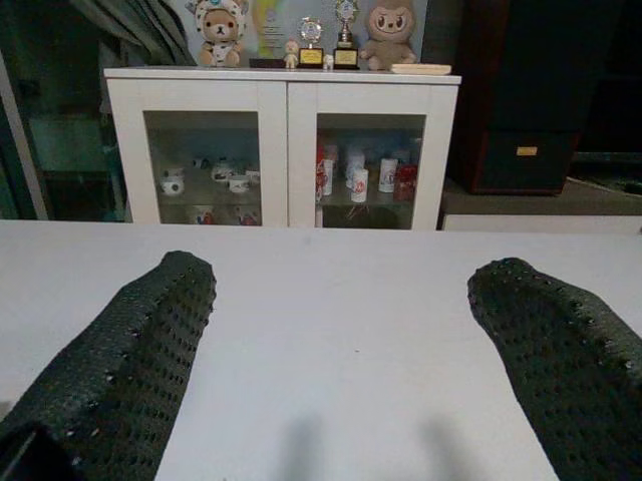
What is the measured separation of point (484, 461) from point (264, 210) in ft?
2.55

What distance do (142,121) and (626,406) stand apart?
0.94m

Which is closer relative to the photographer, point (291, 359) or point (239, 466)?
point (239, 466)

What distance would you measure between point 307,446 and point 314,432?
1.1 centimetres

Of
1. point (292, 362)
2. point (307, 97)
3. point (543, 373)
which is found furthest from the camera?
point (307, 97)

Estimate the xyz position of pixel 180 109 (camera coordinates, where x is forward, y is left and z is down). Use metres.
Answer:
(0.855, 0.296, -0.265)

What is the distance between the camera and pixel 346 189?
1.00 metres

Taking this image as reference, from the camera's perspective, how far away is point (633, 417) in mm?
60

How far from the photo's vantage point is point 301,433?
23.8 centimetres

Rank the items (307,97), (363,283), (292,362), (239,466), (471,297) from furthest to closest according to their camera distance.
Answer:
(307,97) > (363,283) > (292,362) > (239,466) > (471,297)

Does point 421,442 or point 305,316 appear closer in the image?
point 421,442

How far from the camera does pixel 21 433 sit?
5.2 centimetres

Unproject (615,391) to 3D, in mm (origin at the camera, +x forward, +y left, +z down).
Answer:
(63, -46, 24)

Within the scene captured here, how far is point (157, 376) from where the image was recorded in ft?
0.24

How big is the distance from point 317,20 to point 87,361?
1135mm

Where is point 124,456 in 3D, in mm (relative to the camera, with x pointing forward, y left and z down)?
(64, 31, 35)

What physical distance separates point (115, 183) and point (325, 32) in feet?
2.69

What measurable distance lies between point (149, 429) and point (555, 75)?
1034 mm

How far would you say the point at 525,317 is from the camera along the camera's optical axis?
8.5 centimetres

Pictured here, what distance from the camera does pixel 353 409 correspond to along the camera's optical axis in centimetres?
25.4

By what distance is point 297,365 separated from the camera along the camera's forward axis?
0.29 m

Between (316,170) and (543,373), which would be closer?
(543,373)

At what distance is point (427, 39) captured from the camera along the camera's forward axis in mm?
1128
